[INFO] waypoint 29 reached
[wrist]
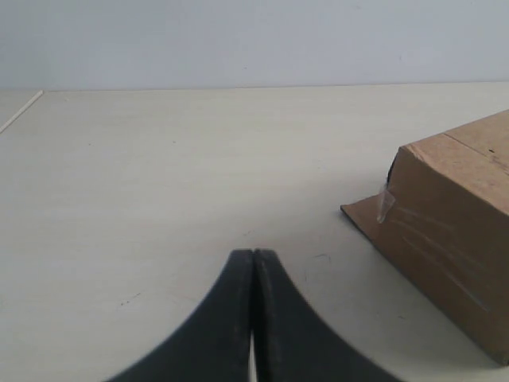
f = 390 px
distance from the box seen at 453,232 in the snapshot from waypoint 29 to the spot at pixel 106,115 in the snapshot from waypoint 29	51.7 cm
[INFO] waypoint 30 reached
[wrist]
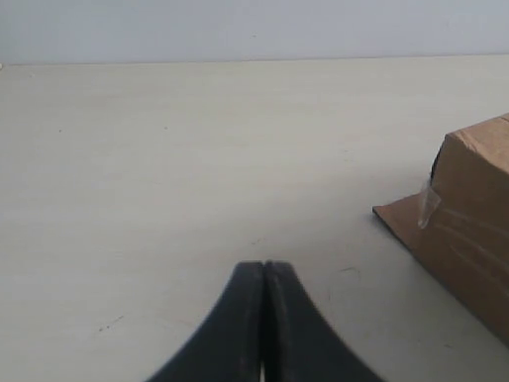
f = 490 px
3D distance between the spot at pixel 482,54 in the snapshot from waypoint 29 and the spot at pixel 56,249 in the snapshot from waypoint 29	67.7 cm
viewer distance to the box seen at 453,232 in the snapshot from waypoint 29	27.5 cm
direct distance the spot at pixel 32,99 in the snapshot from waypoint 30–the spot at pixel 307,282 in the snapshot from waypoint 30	44.2 cm
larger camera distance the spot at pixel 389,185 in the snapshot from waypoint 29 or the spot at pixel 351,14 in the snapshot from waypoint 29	the spot at pixel 351,14 in the snapshot from waypoint 29
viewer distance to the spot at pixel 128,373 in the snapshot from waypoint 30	30.4 cm
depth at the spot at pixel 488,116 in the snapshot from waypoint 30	52.8 cm
